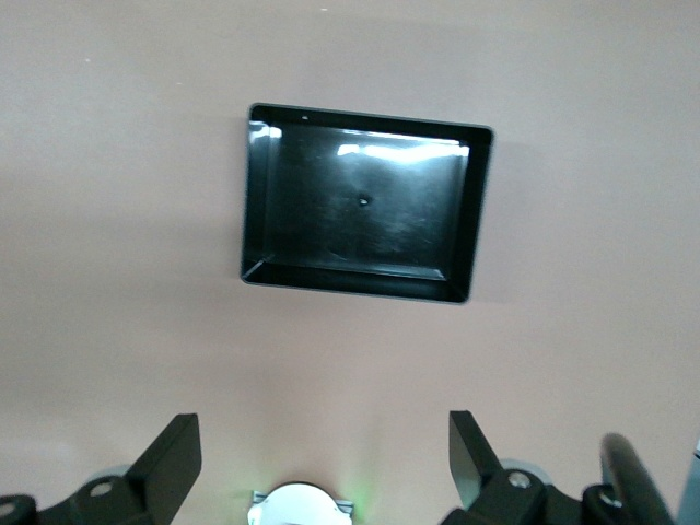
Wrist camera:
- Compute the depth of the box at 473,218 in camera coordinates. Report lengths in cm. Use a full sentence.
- From the lens, the box at 473,218 is about 63.9 centimeters away.
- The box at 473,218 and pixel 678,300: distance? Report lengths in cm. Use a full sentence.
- The vector from the box at 473,218 to pixel 678,300 has a length of 36.8 centimeters.
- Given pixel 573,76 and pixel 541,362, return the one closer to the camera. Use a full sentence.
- Between pixel 573,76 and pixel 541,362, the one that comes first in depth is pixel 573,76.
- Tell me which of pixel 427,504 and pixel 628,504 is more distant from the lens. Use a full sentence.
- In terms of distance to the camera, between pixel 427,504 and pixel 628,504 the larger belongs to pixel 427,504.
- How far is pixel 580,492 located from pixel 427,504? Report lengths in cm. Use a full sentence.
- In the real scene, pixel 580,492 and pixel 427,504 are separated by 27.6 centimeters, point to point.
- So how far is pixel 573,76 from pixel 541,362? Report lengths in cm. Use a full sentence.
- Measured in 3D, the distance from pixel 573,76 to pixel 541,362 is 45.0 centimeters.
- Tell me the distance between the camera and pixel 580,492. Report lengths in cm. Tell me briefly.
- The distance between the lens and pixel 580,492 is 75.6 centimeters.
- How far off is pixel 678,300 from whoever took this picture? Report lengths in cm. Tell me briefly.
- Pixel 678,300 has a depth from the camera of 67.5 centimeters.
